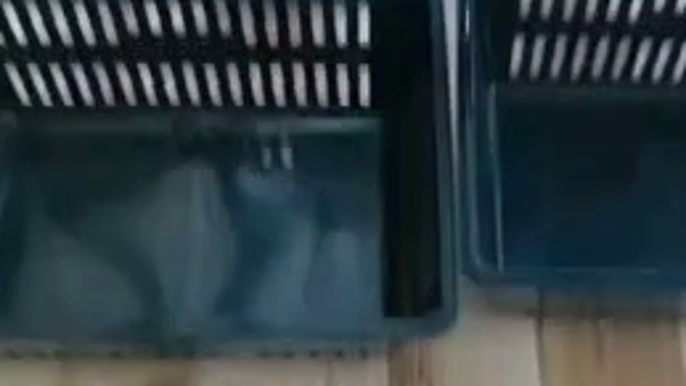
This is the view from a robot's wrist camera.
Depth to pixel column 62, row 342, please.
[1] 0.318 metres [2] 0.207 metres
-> [2] 0.207 metres
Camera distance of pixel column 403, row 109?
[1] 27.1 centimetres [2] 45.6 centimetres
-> [1] 27.1 centimetres
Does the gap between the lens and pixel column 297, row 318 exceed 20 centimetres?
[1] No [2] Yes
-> [2] Yes
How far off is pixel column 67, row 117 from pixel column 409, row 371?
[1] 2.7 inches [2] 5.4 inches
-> [2] 5.4 inches
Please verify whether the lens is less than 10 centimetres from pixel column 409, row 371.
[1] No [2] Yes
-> [1] No
